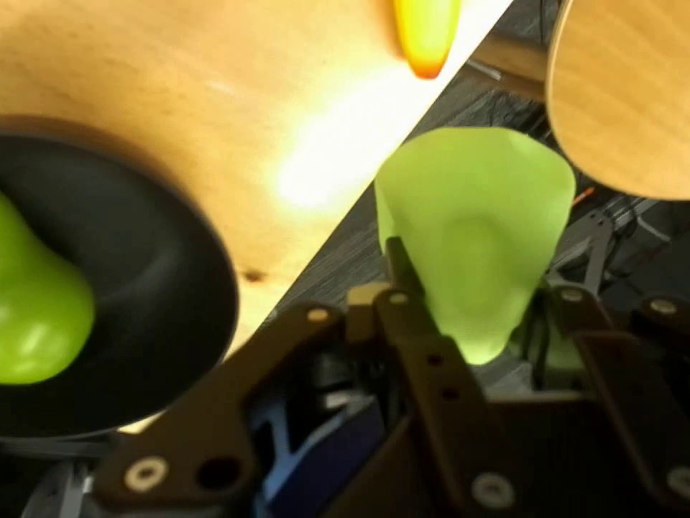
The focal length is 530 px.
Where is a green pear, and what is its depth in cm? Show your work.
Pixel: (10, 309)
Edges: (9, 200), (15, 385)
Size in the image = √((15 − 9)² + (385 − 200)²) = 185 px
Actual size ≈ 8.8 cm
Distance = focal length × actual size ÷ size in the image = 530 × 8.8 ÷ 185 = 25.2 cm
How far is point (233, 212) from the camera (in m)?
0.304
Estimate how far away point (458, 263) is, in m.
0.140
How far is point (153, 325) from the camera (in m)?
0.304
